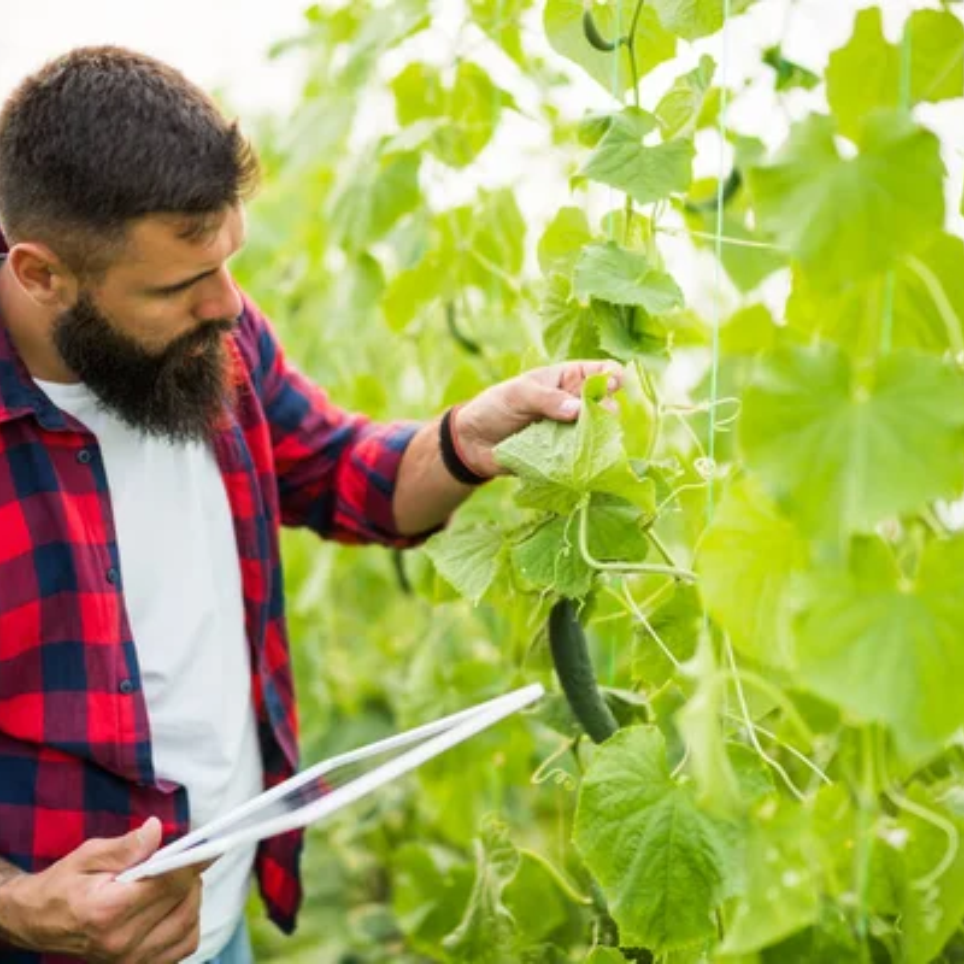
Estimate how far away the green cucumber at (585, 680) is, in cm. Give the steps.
Edge pixels: (556, 600), (602, 743)
True size ≈ 13.3 cm
Size in the image = sqrt((602 - 556)^2 + (743 - 600)^2) = 150 px
Focal length ≈ 1420 px
Distance from the camera = focal length * true size / size in the image = 1420 * 13.3 / 150 = 125.9 cm
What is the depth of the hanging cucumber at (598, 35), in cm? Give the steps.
Edge pixels: (582, 13), (625, 47)
True size ≈ 4.6 cm
Size in the image = sqrt((625 - 582)^2 + (47 - 13)^2) = 55 px
Distance from the camera = focal length * true size / size in the image = 1420 * 4.6 / 55 = 118.8 cm
